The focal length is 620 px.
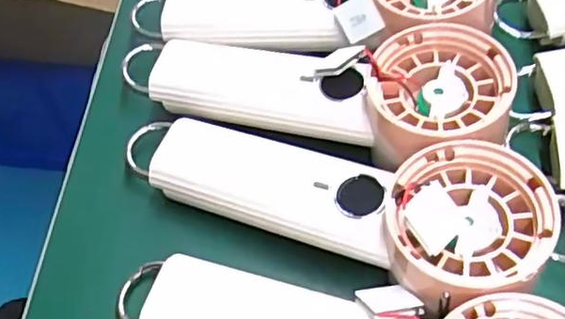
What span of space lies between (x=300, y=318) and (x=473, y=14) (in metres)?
0.163

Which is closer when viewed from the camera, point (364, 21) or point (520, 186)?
point (520, 186)

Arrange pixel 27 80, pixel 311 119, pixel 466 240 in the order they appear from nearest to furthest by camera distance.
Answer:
pixel 466 240 → pixel 311 119 → pixel 27 80

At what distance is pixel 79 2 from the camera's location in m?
0.594

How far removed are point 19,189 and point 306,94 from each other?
1041 mm

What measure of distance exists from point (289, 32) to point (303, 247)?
4.63 inches

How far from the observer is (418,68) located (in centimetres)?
29.3

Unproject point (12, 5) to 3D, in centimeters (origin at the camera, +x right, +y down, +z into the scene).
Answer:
(-38.7, -22.1, 88.5)

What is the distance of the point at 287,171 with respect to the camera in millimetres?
283

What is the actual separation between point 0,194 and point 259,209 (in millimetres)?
1065

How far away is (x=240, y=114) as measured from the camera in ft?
1.019

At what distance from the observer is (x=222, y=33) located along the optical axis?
0.337 metres

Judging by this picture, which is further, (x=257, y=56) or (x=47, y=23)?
(x=47, y=23)

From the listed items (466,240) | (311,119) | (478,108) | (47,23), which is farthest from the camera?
(47,23)

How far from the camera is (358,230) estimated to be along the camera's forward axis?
26.1cm

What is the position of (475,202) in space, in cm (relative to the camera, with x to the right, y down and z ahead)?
(7.7, 1.7, 25.2)

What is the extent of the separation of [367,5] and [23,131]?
3.146 feet

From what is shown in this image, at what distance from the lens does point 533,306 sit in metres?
0.221

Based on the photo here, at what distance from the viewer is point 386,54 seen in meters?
0.291

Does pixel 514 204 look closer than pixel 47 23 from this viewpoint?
Yes

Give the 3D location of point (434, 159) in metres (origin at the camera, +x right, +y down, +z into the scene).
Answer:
(0.063, 0.000, 0.258)

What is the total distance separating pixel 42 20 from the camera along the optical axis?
901mm

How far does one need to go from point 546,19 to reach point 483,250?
0.554ft
